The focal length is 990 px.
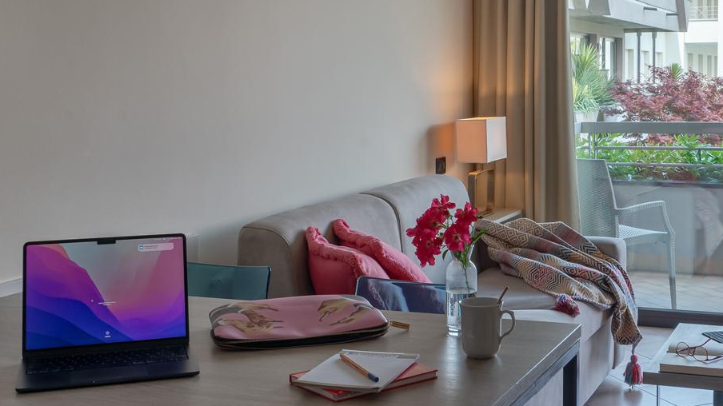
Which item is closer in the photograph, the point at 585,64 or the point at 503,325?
the point at 503,325

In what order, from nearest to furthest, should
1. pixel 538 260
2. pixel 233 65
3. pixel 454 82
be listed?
pixel 233 65
pixel 538 260
pixel 454 82

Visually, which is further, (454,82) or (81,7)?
(454,82)

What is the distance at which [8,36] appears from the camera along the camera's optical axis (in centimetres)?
251

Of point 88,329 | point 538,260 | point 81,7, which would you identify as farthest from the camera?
point 538,260

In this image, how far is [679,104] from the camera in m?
5.19

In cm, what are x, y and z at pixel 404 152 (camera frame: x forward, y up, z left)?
(465, 24, -20)

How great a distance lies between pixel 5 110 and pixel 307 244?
41.6 inches

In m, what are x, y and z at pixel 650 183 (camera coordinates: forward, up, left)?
(5.31, 0.10, -1.58)

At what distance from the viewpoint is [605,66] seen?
209 inches

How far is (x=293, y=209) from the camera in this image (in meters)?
3.57

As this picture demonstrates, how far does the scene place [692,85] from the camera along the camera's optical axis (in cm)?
514

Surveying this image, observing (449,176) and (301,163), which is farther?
(449,176)

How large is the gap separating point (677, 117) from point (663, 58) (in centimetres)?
33

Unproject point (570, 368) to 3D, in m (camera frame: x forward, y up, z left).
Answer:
(2.09, -0.35, -0.44)

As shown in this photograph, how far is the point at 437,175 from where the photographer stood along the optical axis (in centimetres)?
476

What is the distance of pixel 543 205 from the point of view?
5301mm

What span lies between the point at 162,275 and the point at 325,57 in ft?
6.86

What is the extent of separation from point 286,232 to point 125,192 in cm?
52

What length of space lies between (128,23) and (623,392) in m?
2.49

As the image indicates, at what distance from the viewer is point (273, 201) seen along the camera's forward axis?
3659 mm

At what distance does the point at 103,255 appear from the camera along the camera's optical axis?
1968 millimetres

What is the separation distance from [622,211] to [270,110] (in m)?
2.52
